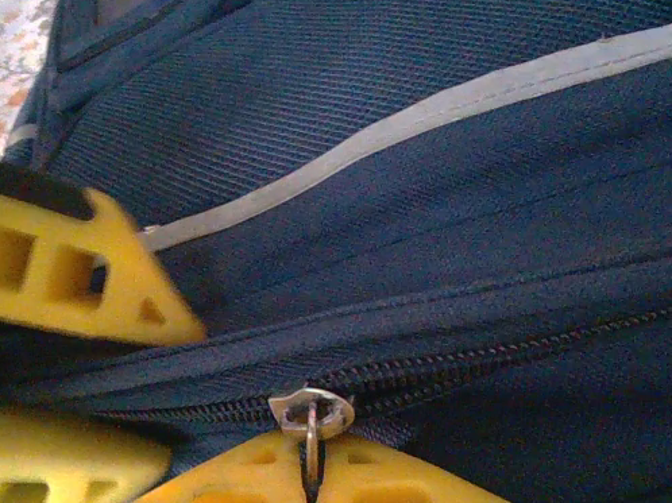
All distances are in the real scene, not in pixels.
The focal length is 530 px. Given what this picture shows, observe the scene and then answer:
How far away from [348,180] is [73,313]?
61mm

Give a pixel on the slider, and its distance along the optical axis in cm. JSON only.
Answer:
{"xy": [313, 410], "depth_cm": 7.8}

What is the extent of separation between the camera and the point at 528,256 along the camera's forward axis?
0.094 m

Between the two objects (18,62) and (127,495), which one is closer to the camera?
(127,495)

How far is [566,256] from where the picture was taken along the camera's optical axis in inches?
3.61

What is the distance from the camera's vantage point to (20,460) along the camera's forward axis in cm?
8.8

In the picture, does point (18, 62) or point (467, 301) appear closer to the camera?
point (467, 301)

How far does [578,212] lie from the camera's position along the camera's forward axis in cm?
10.0

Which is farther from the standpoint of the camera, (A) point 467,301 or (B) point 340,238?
(B) point 340,238

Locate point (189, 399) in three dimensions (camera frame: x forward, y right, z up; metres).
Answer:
(0.089, -0.025, -0.026)

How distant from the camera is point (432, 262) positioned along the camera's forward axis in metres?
0.103

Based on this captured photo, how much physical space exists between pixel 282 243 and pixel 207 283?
2.3 cm

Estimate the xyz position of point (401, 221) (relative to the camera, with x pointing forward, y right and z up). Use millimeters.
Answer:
(111, 13, 6)

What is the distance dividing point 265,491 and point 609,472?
0.055 m

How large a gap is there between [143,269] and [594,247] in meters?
0.081

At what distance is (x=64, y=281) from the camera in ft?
0.309

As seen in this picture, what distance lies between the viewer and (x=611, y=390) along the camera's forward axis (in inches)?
3.45

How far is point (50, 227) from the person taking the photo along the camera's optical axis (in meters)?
0.090
